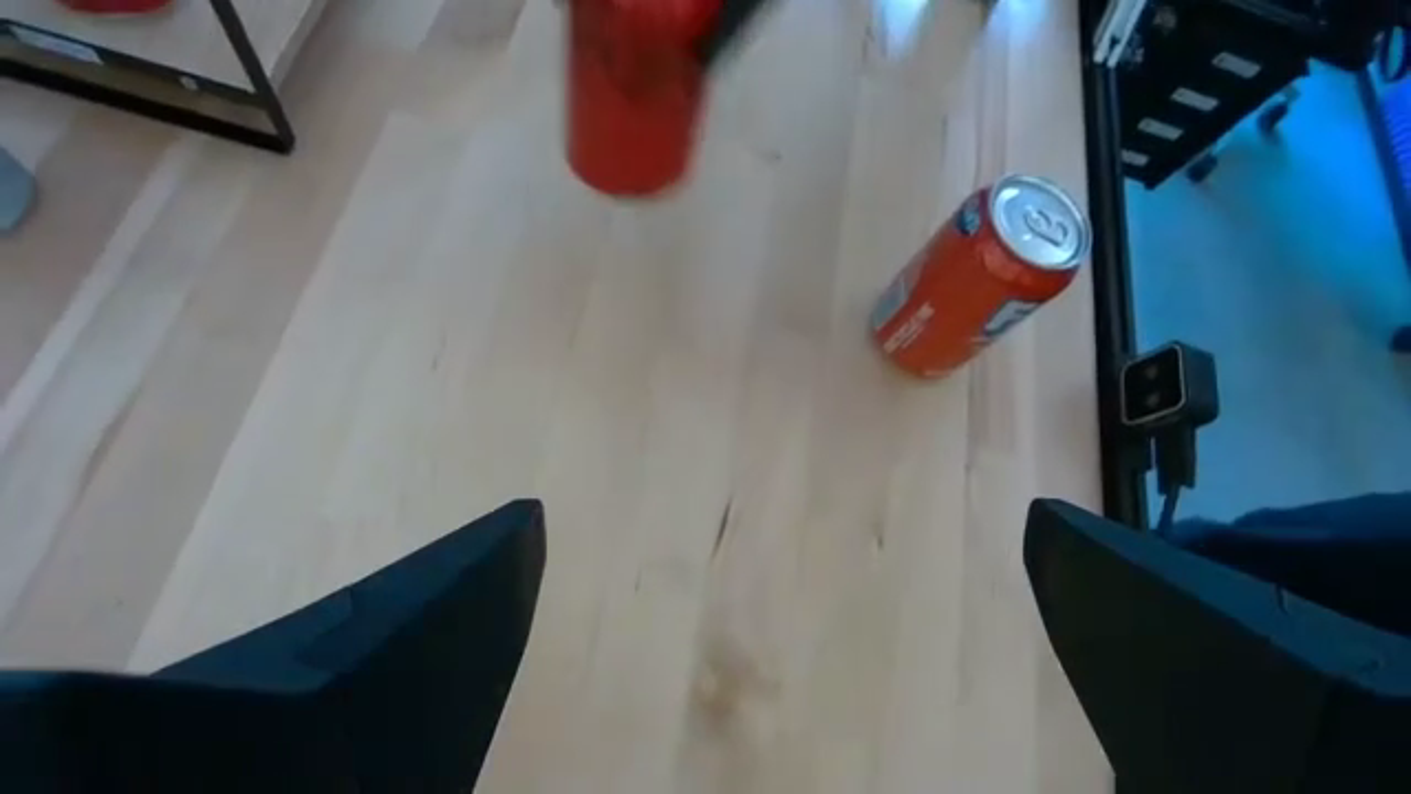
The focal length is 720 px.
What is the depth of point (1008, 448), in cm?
43.5
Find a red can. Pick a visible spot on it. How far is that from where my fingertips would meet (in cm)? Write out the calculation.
Where the fingertips would meet: at (778, 529), depth ≈ 11.0 cm
Red can: at (997, 263), depth ≈ 33.4 cm
Forward = object depth - fingertip depth = 33.4 - 11.0 = 22.4 cm
Right of the fingertips ≈ 12.4 cm
Down from the fingertips ≈ -8.5 cm
Total distance = √(forward² + right² + down²) = √(22.4² + 12.4² + (-8.5)²) = 27.0 cm
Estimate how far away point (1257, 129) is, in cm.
205.9
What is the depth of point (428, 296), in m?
0.381
